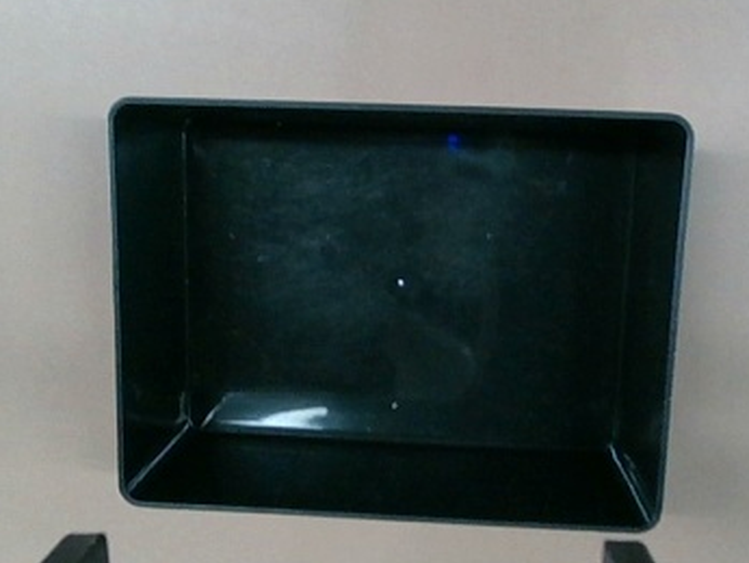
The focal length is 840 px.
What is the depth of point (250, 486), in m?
0.505
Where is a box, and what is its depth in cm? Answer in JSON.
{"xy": [392, 308], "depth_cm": 57.1}
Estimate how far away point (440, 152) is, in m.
0.553
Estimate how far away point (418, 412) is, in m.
0.580
